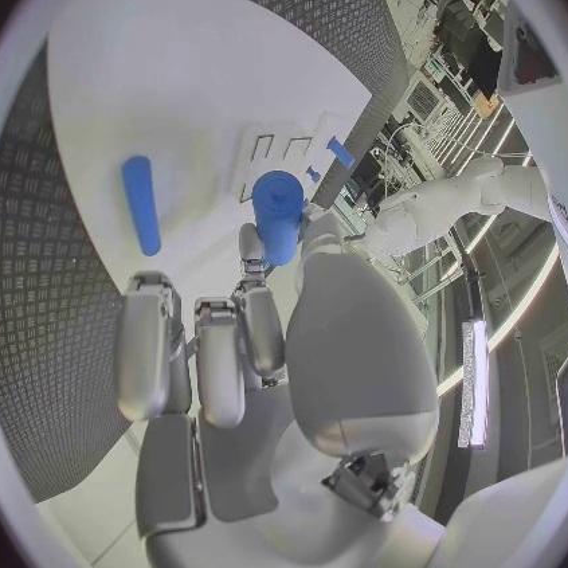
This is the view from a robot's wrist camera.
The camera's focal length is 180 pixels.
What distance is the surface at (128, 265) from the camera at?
10.1 centimetres

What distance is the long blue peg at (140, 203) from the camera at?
7.0 centimetres

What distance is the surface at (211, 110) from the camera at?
8.2 centimetres

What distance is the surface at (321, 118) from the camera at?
17.5 centimetres

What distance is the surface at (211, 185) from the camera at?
12.7 centimetres

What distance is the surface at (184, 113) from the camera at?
7.1 centimetres

